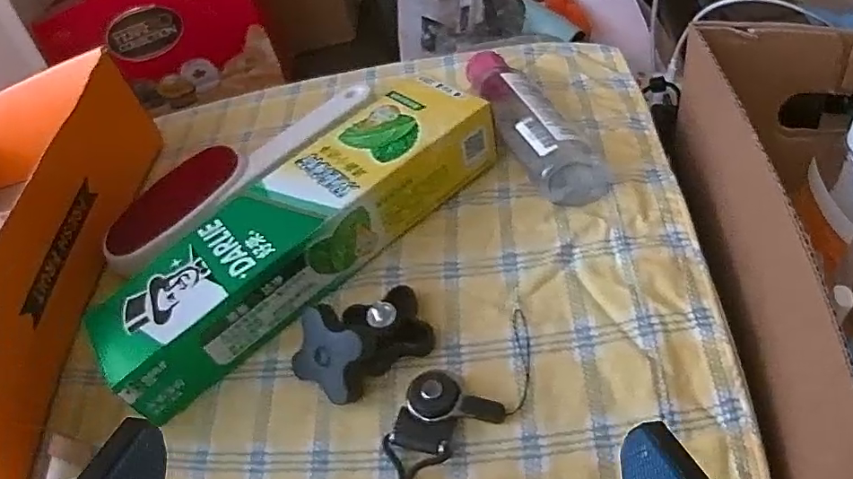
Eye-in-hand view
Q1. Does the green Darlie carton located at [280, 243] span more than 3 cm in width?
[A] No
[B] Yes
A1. B

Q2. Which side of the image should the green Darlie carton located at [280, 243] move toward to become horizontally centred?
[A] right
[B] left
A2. A

